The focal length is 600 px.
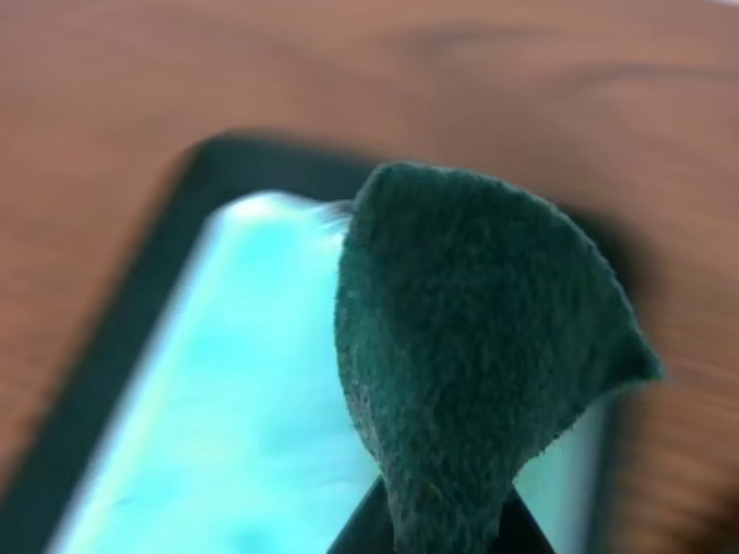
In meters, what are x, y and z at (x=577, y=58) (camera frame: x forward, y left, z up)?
(0.324, -0.116, 0.122)

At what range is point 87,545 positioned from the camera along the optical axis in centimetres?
21.8

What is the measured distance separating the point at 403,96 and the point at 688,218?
156mm

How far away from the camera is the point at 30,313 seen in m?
0.27

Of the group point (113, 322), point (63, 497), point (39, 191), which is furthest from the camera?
point (39, 191)

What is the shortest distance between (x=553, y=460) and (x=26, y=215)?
0.25 metres

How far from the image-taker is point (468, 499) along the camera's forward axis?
68 mm

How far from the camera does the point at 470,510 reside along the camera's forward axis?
6.8 centimetres

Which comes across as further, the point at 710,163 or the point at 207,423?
the point at 710,163

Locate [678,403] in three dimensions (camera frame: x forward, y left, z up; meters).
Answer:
(0.233, -0.128, -0.052)

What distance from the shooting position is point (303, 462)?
22.8 cm

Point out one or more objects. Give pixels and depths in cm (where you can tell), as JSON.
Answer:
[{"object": "dark green sponge", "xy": [473, 348]}, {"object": "rectangular teal tray", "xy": [196, 444], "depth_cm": 23.3}]

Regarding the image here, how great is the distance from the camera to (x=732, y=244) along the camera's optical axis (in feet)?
0.87

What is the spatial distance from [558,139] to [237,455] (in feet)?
0.69

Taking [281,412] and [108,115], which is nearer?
[281,412]

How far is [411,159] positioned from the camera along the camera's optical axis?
0.973 feet

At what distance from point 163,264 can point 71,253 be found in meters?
0.04

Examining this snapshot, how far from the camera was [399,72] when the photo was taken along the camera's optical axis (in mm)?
324
